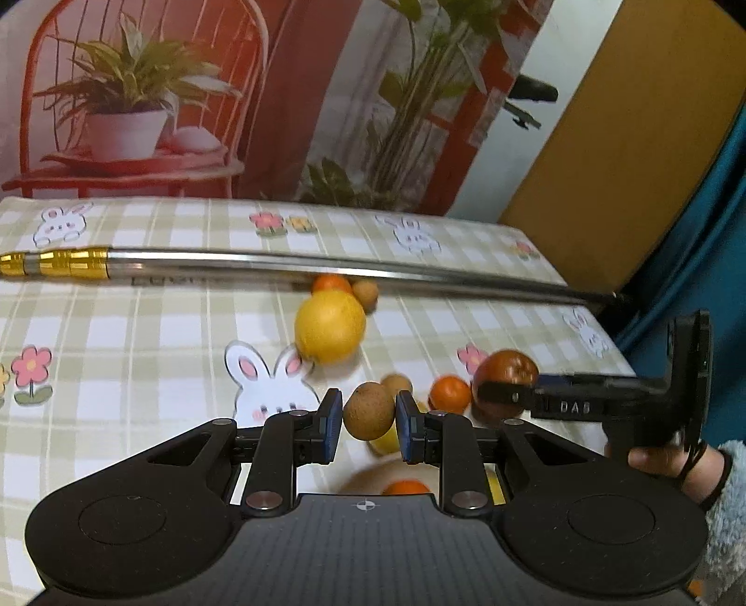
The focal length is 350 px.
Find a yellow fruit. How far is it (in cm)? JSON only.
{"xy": [330, 320], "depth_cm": 25.6}
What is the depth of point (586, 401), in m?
0.195
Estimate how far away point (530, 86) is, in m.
0.716
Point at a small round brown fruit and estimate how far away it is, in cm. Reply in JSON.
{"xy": [369, 409], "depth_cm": 12.9}
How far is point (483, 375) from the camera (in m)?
0.286
